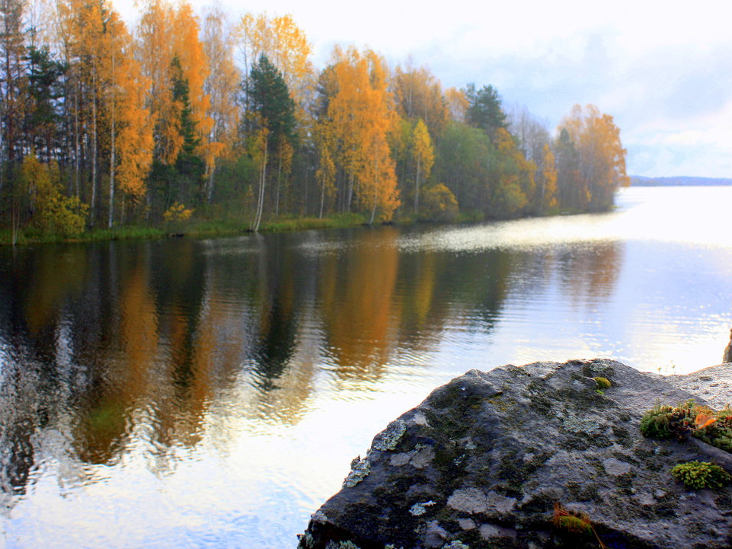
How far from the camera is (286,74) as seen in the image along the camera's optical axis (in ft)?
144

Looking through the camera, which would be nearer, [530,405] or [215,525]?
[530,405]

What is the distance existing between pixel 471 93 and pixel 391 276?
56.1 meters

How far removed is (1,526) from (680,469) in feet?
18.5

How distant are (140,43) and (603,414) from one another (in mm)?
40078

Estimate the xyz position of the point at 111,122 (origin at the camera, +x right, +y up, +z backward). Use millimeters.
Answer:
(-13623, 8163, -31409)

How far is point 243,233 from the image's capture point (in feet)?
122

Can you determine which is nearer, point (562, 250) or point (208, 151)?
point (562, 250)

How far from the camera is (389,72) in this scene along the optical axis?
5985 centimetres

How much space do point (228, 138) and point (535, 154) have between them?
50052 millimetres

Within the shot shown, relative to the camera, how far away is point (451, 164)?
5671 cm

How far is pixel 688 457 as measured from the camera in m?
2.48

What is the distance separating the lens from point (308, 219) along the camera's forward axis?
43.3 metres

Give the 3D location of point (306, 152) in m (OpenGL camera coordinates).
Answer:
(-4.70, 9.66, -46.25)

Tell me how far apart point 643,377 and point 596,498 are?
50.0 inches

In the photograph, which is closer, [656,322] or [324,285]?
[656,322]

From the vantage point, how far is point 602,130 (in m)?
78.7

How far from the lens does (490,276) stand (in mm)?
19979

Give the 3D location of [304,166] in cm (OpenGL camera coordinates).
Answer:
(-472, 829, -4475)

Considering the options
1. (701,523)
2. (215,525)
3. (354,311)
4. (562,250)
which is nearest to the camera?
(701,523)

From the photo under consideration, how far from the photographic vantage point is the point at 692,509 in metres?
2.26

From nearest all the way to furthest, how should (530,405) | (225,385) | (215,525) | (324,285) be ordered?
(530,405) < (215,525) < (225,385) < (324,285)

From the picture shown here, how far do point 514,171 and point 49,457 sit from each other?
2319 inches
